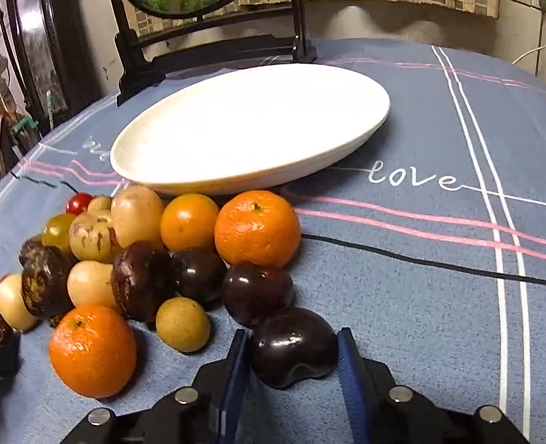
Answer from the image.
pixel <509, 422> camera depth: 47 mm.
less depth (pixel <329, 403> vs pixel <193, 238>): Pixel <329, 403>.
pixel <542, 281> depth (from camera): 111 mm.
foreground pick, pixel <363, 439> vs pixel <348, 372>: Pixel <363, 439>.
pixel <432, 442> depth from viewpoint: 48 mm.
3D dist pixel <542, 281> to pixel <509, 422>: 105 mm.
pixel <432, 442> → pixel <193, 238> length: 143 mm.
